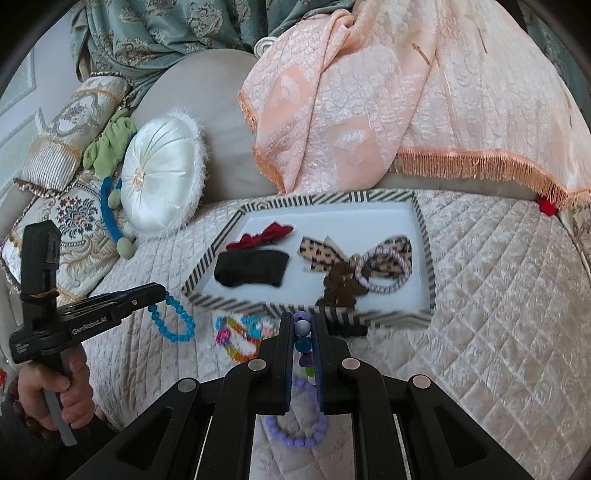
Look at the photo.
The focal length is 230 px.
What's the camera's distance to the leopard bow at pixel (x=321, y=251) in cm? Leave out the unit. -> 28.9
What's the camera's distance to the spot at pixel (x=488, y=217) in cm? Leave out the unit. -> 28.1
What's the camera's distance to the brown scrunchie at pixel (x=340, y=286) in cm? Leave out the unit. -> 24.9
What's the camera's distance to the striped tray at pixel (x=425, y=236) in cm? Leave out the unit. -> 25.8
